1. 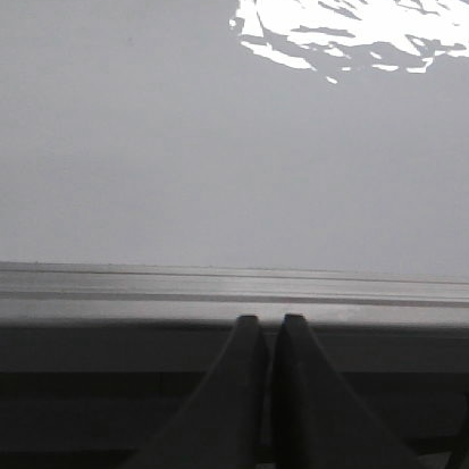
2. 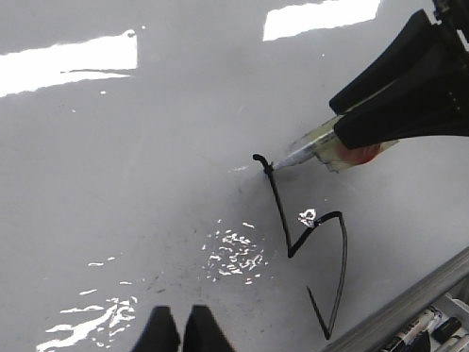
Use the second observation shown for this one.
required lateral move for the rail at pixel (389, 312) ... right
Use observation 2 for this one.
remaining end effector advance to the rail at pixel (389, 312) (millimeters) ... 204
